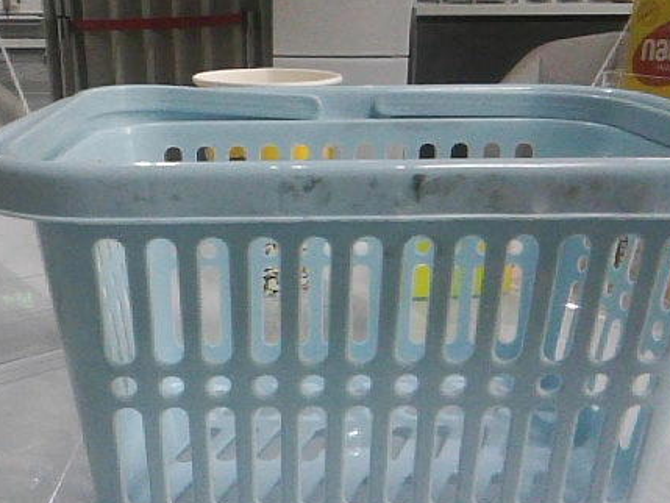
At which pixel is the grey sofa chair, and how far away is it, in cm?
(581, 58), 162.6 cm
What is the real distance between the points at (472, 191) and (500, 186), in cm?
0.9
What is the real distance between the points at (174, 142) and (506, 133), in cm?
19.8
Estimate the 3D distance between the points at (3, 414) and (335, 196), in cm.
30.3
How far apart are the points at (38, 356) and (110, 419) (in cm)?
24.7
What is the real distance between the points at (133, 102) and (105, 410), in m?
0.215
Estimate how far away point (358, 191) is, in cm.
25.5
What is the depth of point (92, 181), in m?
0.253
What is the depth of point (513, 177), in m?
0.254
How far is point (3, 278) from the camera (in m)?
0.702
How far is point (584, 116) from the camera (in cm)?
44.2
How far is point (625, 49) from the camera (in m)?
0.650
